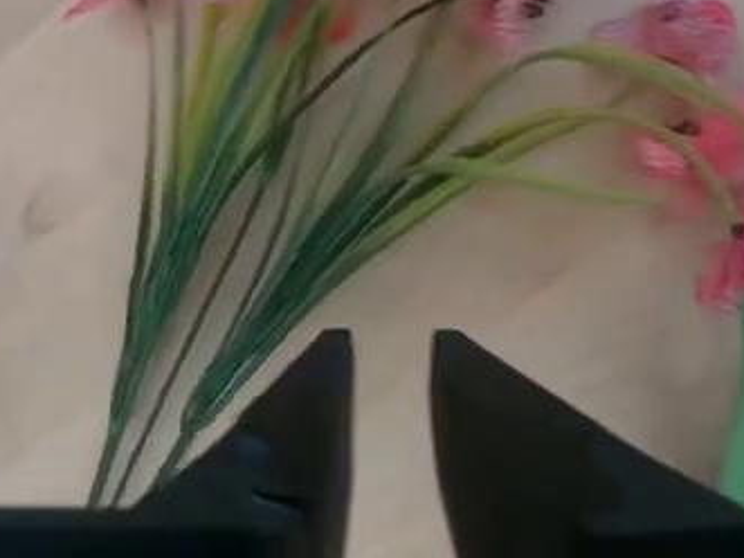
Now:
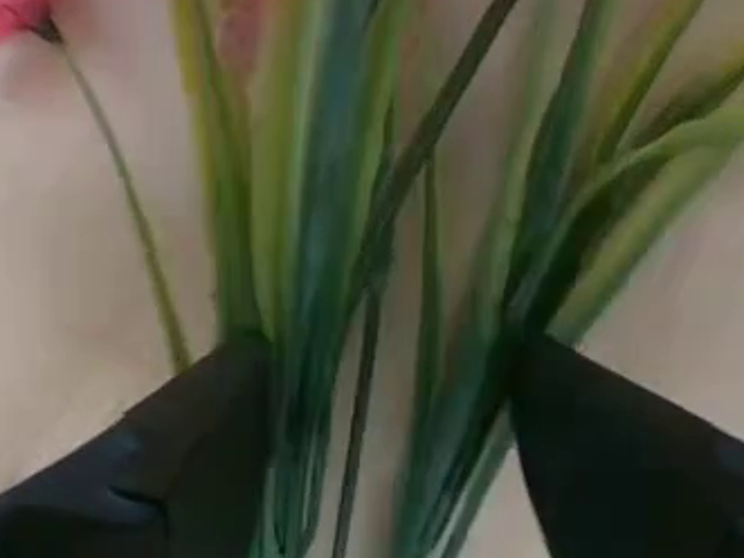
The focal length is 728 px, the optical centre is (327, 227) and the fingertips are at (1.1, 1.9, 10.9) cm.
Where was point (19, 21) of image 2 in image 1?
out of view
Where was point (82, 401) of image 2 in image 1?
[96, 198]
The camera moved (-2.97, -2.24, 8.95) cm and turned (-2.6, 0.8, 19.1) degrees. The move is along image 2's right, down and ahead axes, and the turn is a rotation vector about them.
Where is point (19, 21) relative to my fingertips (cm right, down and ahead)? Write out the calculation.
Same point in image 1: out of view, so can't triangulate
Depth ~ 10.1 cm
Right of the camera = (x - centre x) * depth / focal length = (19 - 327) * 10.1 / 728 = -4.3 cm
Down from the camera = (y - centre y) * depth / focal length = (21 - 227) * 10.1 / 728 = -2.9 cm
Offset = (right, down, depth) - fingertips = (-4.3, -2.9, 10.1) - (1.1, 1.9, 10.9) = (-5.4, -4.8, -0.8) cm
Between the fingers? no
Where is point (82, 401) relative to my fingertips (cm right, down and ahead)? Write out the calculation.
Same point in image 1: (96, 198)
Lens distortion: small
Without the rotation = (96, 198) rotated by (2.6, -0.8, -19.1) degrees = (83, 245)
Shift in y = 245 - 401 = -156 px
Pixels from centre = 245 - 227 = 18 px
Depth = (focal length * move down - pixels from centre * move ahead) / shift = (728 * (-2.24) - 18 * 8.95) / (-156) = (-1630.72 - 161.1) / (-156) = -1791.82 / (-156) = 11.5 cm
Right of the camera = (x - centre x) * depth / focal length = (82 - 327) * 11.5 / 728 = -3.9 cm
Down from the camera = (y - centre y) * depth / focal length = (401 - 227) * 11.5 / 728 = 2.7 cm
Offset = (right, down, depth) - fingertips = (-3.9, 2.7, 11.5) - (1.1, 1.9, 10.9) = (-5.0, 0.8, 0.6) cm
Between the fingers? maybe
